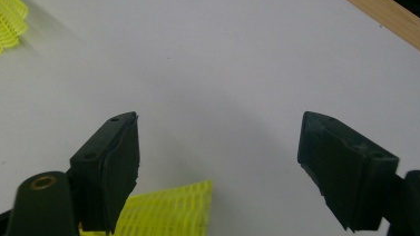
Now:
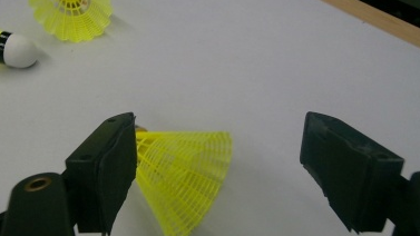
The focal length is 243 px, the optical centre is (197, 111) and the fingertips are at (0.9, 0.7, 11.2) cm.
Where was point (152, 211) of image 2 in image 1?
out of view
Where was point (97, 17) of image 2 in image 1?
[7, 15]
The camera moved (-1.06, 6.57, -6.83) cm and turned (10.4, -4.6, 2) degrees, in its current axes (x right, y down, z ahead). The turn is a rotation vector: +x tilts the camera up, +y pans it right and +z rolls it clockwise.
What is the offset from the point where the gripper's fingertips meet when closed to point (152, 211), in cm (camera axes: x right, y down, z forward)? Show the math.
Match in image 1: out of view, so can't triangulate
Estimated depth ≈ 15.1 cm
Right of the camera = (x - centre x) * depth / focal length = (152 - 197) * 15.1 / 243 = -2.8 cm
Down from the camera = (y - centre y) * depth / focal length = (211 - 111) * 15.1 / 243 = 6.2 cm
Offset = (right, down, depth) - fingertips = (-2.8, 6.2, 15.1) - (0.9, 0.7, 11.2) = (-3.7, 5.5, 3.9) cm
Between the fingers? no
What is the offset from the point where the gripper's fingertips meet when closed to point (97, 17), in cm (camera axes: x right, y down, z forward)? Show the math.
Match in image 1: (7, 15)
Lens distortion: small
Without the rotation = (7, 15) rotated by (-10.4, 4.6, -2) degrees = (43, 72)
Parallax in y = 72 - 17 = 55 px
Pixels from centre = 72 - 111 = -39 px
Depth = (focal length * move down - pixels from centre * move ahead) / parallax = (243 * 6.57 - (-39) * (-6.83)) / 55 = (1596.51 - 266.37) / 55 = 1330.14 / 55 = 24.2 cm
Right of the camera = (x - centre x) * depth / focal length = (97 - 197) * 24.2 / 243 = -10.0 cm
Down from the camera = (y - centre y) * depth / focal length = (17 - 111) * 24.2 / 243 = -9.4 cm
Offset = (right, down, depth) - fingertips = (-10.0, -9.4, 24.2) - (0.9, 0.7, 11.2) = (-10.9, -10.1, 13.0) cm
Between the fingers? no
